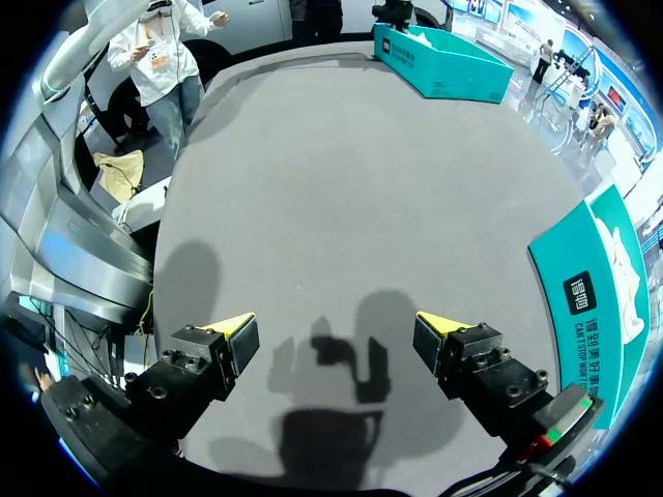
Question: farther from camera: the spot at <509, 147> or the spot at <380, 232>?
a) the spot at <380, 232> b) the spot at <509, 147>
Answer: b

Question: farther from camera: the spot at <494, 228> or the spot at <221, 82>?
a) the spot at <494, 228> b) the spot at <221, 82>
Answer: b

Question: farther from camera: the spot at <415, 410> or the spot at <410, 130>?
a) the spot at <415, 410> b) the spot at <410, 130>
Answer: b

Question: Distance from the spot at <221, 82> to the spot at <509, 147>?
a) 94.6 centimetres b) 181.0 centimetres c) 49.4 centimetres
Answer: a

Question: Could you estimate how far the spot at <472, 223> is from the camera?
a) 28.0 centimetres b) 56.5 centimetres
Answer: a

Question: If I drew a straight line from the spot at <410, 130> to the spot at <380, 232>, how long would it be?
a) 50.7 centimetres b) 23.4 centimetres
Answer: b

Question: Kindly provide the distance between the spot at <472, 223> and the spot at <494, 228>.
a) 4.2 centimetres b) 6.7 centimetres
Answer: a

